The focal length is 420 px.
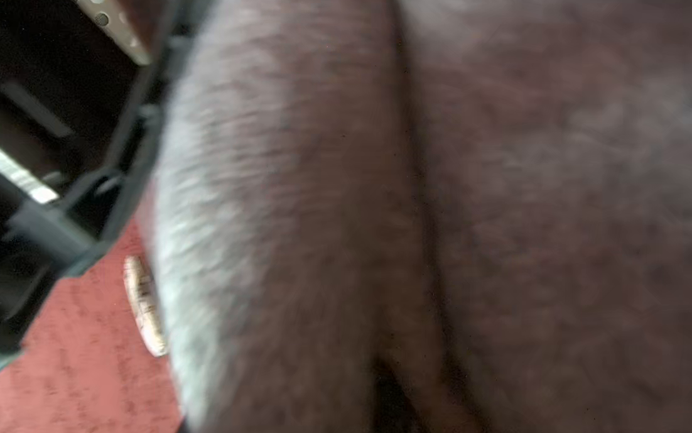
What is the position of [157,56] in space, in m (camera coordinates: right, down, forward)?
(-0.036, -0.029, 0.075)

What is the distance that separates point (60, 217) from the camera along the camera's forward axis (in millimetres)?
83

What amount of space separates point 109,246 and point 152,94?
0.03 metres

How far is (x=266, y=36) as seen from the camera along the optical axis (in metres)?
0.07

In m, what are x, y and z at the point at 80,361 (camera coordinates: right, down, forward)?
(-0.439, 0.219, 0.681)

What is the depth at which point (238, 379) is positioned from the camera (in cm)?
7.5

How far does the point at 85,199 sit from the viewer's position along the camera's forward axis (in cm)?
8.6

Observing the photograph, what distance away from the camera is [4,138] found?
74mm

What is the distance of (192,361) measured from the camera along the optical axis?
76mm

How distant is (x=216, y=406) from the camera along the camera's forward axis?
7.5 cm

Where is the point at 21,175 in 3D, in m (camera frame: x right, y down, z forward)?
(-0.064, -0.007, 0.076)

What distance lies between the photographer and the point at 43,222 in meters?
0.08

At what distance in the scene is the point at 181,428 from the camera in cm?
7.7
